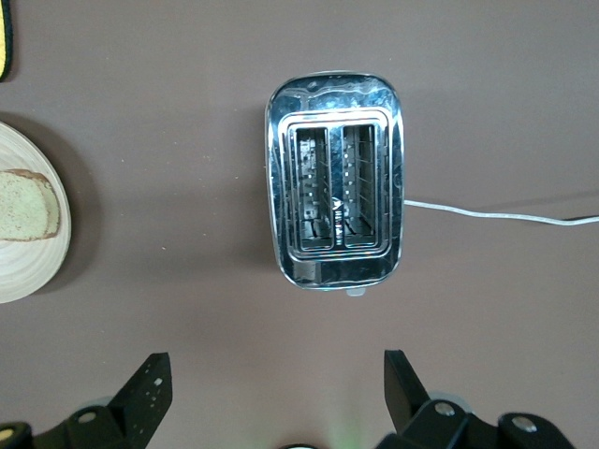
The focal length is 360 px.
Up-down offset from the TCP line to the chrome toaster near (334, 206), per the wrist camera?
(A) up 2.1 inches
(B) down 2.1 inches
(A) up 2.1 inches
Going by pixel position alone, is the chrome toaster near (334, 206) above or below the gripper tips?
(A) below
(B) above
(B) above
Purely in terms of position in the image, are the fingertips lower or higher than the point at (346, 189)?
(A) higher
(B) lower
(B) lower
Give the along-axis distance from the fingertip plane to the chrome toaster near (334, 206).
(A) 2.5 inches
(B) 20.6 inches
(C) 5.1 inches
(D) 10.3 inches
(D) 10.3 inches
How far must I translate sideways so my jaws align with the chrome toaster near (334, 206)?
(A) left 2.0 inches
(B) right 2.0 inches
(B) right 2.0 inches
